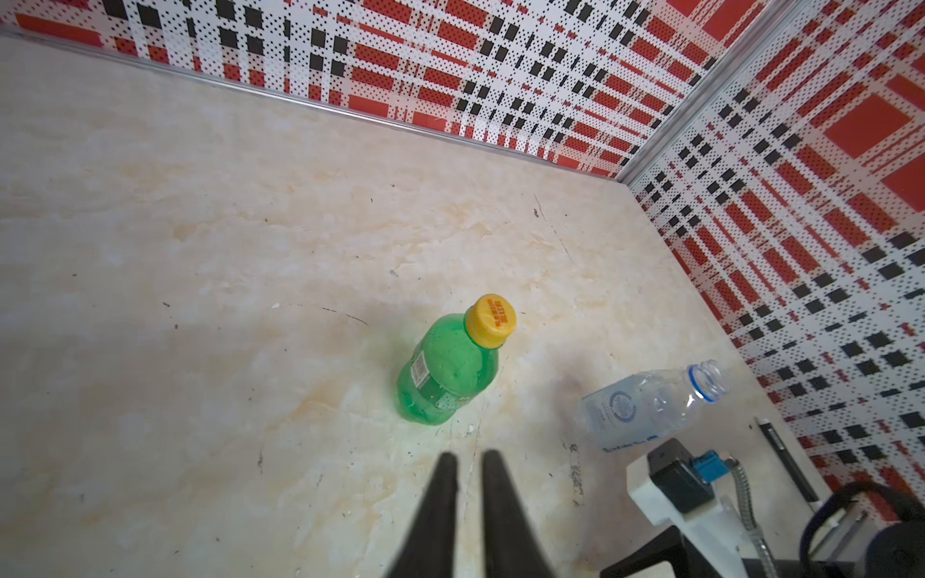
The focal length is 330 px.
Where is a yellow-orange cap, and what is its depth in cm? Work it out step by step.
Position in the image: (493, 319)
Edges: (473, 341), (508, 302)
Size in pixels = √((508 - 473)² + (341 - 302)²) = 52 px
Physical size ≈ 3.3 cm
Distance from the camera = focal length × physical size / size in pixels = 330 × 3.3 / 52 = 20.9 cm
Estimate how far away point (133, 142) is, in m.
0.337
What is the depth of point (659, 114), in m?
0.750
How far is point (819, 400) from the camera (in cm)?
57.4
